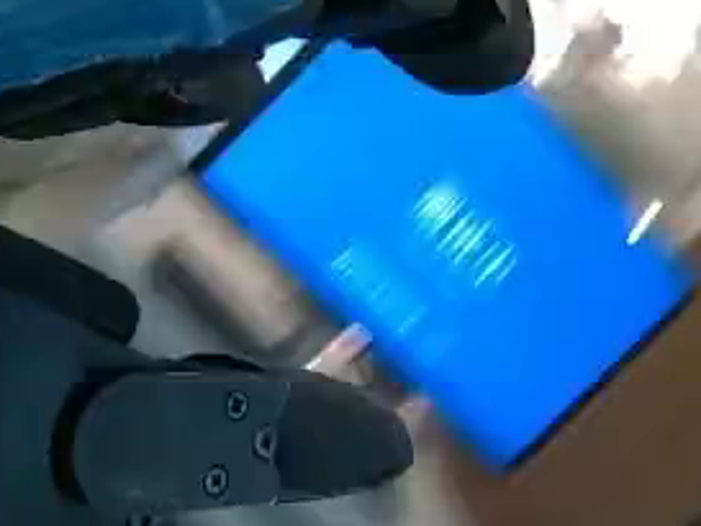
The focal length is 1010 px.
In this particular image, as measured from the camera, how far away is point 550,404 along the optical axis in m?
1.310

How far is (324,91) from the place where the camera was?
121.7cm

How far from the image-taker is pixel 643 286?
1.296 m

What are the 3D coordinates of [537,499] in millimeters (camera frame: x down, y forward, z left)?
(772, 3270, -610)

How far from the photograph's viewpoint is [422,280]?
4.157 ft

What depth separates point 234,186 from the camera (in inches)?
48.32

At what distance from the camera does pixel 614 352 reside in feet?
4.277

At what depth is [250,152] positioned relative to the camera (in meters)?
1.222

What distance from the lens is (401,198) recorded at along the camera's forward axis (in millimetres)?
1245

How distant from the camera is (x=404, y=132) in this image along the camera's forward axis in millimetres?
1232
